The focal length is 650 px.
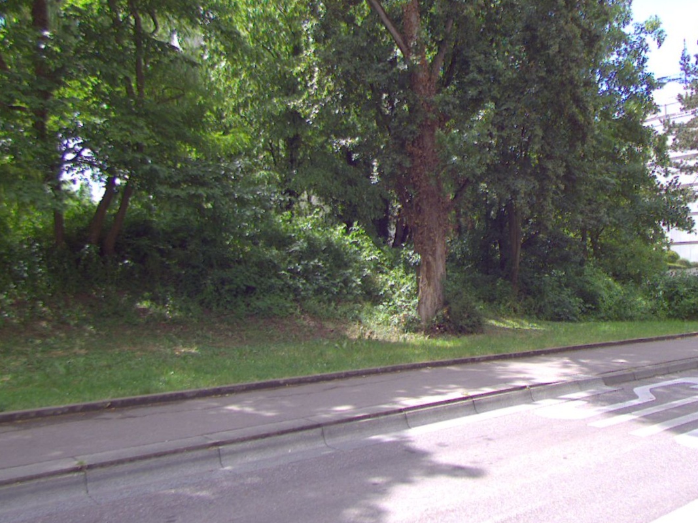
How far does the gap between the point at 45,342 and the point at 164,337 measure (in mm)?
1772

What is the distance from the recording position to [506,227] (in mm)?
21804

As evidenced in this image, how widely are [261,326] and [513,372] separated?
571 centimetres

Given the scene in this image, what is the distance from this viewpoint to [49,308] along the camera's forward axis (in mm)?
11638

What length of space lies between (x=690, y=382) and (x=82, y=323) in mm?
9632

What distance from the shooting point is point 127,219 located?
15378 mm

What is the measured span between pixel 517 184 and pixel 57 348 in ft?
28.8

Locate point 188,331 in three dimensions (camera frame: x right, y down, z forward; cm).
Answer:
(-285, 120, 1183)

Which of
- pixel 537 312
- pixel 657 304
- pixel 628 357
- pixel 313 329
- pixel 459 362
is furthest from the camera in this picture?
pixel 657 304

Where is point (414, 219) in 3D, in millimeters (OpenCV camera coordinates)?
(1386, -845, 13545)

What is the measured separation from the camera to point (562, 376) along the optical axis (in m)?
8.21

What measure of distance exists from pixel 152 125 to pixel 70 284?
3292 mm

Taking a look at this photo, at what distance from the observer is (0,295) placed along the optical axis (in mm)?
11730

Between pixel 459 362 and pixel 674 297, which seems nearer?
pixel 459 362

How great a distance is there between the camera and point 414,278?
49.2ft

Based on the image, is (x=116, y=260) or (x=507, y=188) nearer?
(x=507, y=188)

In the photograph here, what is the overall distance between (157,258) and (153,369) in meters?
6.00

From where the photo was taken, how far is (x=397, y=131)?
13.1 metres

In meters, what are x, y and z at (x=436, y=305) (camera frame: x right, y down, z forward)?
(1.87, 0.91, 13.69)

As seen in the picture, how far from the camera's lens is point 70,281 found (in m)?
12.7

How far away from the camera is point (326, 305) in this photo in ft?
46.3

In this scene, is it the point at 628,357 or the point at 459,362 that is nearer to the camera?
the point at 459,362

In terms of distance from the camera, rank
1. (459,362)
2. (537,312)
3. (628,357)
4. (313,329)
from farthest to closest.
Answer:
1. (537,312)
2. (313,329)
3. (628,357)
4. (459,362)
